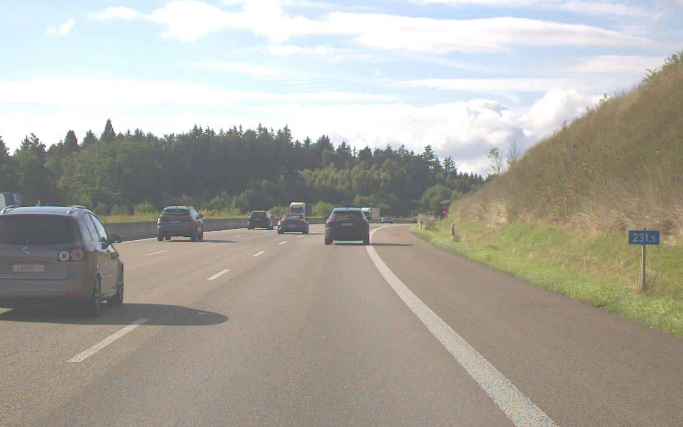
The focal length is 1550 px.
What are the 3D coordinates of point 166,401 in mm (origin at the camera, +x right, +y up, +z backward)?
(-1386, -1481, -12223)

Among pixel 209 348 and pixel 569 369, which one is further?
pixel 209 348

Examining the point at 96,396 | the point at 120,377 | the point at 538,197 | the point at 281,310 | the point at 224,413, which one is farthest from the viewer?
the point at 538,197

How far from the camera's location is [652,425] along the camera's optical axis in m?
11.0

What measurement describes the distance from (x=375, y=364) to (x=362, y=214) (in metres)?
50.8

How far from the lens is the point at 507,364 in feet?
49.9

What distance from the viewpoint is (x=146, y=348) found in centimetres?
1661

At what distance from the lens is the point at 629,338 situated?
18419 millimetres

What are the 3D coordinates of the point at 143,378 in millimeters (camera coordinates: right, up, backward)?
(-1778, -1471, -13881)

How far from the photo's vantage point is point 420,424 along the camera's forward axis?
11.0 meters

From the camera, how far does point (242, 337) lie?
18344 mm

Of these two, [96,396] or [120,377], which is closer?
[96,396]

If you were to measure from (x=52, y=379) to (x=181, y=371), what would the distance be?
1296 millimetres

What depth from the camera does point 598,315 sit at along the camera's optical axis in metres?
22.1

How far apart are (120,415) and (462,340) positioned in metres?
7.20

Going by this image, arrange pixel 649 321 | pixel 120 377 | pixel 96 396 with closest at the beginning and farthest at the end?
1. pixel 96 396
2. pixel 120 377
3. pixel 649 321

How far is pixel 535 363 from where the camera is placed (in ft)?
50.3

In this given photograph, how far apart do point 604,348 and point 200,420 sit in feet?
23.0

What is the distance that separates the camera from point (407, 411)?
11653mm

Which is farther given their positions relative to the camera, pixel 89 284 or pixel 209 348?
pixel 89 284

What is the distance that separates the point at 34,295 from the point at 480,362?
254 inches

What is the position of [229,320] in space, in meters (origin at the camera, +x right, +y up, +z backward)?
(-1.50, -1.44, -20.84)

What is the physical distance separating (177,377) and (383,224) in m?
51.8
